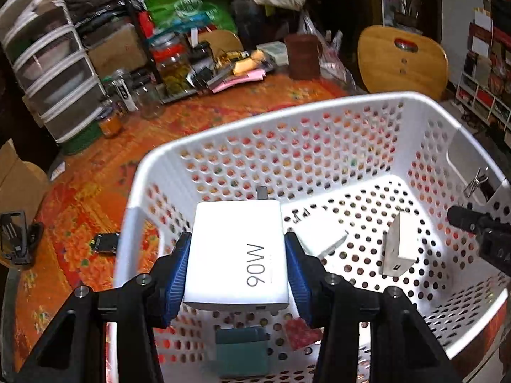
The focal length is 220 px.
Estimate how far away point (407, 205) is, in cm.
21.3
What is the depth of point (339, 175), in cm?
24.5
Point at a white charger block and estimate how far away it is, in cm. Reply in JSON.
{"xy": [237, 270], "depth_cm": 9.7}
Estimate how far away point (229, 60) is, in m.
0.616
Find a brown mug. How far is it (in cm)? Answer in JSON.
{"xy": [304, 48], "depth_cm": 45.5}
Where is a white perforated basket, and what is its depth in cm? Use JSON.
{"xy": [369, 157], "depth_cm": 23.6}
